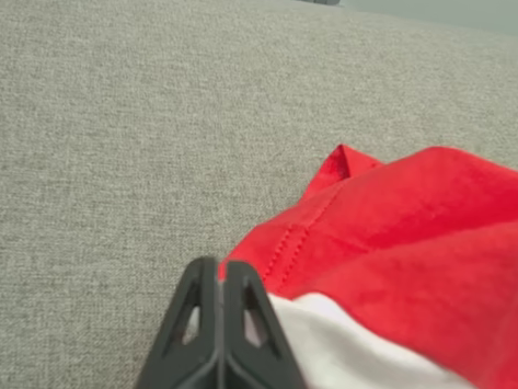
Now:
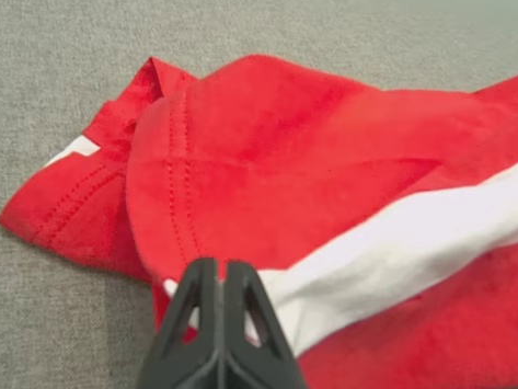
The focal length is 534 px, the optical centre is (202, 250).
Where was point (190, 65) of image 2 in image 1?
[372, 145]
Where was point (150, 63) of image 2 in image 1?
[339, 149]
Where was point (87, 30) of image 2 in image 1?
[265, 107]
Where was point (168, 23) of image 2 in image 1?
[343, 97]
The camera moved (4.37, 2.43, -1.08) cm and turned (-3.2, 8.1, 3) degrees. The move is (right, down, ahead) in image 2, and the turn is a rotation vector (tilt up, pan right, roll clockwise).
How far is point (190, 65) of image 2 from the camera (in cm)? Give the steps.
Match in image 1: (372, 145)
Lens distortion: small
Corrected for the turn = (372, 145) rotated by (3.2, -8.1, -3) degrees = (287, 111)
Parallax in x = 287 - 190 = 97 px
Pixels from centre = 287 - 202 = 85 px
Depth = (focal length * move right - pixels from centre * move ahead) / parallax = (534 * 4.37 - 85 * (-1.08)) / 97 = (2333.58 - (-91.8)) / 97 = 2425.38 / 97 = 25.0 cm
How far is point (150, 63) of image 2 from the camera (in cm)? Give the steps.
Match in image 1: (339, 149)
Lens distortion: small
Corrected for the turn = (339, 149) rotated by (3.2, -8.1, -3) degrees = (256, 116)
Parallax in x = 256 - 150 = 106 px
Pixels from centre = 256 - 202 = 54 px
Depth = (focal length * move right - pixels from centre * move ahead) / parallax = (534 * 4.37 - 54 * (-1.08)) / 106 = (2333.58 - (-58.32)) / 106 = 2391.9 / 106 = 22.6 cm
